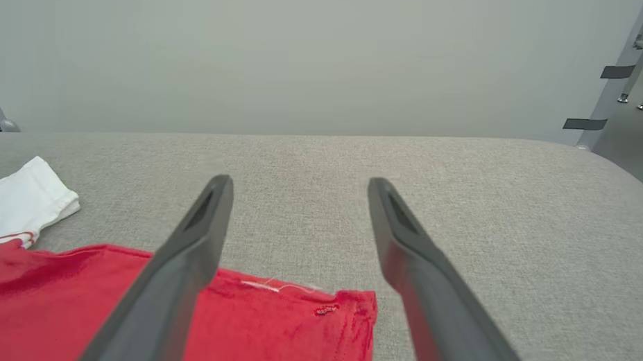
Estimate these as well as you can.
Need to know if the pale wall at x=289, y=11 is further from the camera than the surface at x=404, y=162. Yes.
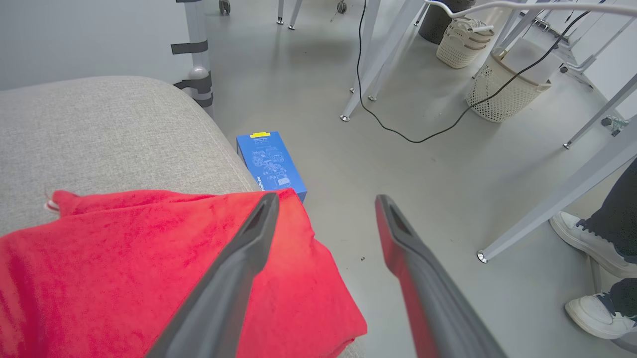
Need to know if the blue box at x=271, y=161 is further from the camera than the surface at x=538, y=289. No.
